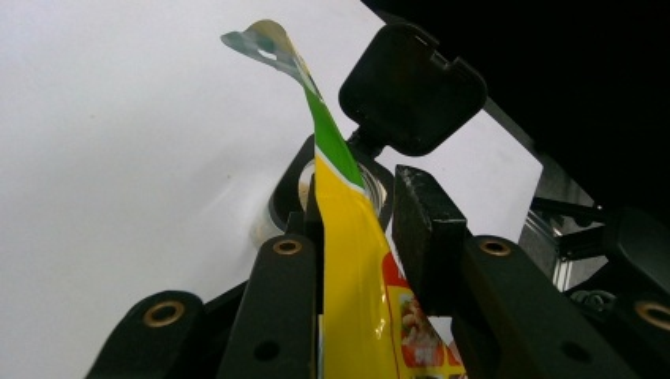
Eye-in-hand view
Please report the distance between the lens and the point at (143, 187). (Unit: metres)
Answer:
0.25 metres.
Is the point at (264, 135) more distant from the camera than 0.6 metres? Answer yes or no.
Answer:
no
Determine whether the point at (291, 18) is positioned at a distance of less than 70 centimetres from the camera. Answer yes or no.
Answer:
yes
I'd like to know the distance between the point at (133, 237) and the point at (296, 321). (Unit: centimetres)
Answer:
22 centimetres
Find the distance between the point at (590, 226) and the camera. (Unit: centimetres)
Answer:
Roughly 146 centimetres.
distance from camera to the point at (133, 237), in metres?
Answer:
It's roughly 0.24 metres from the lens.
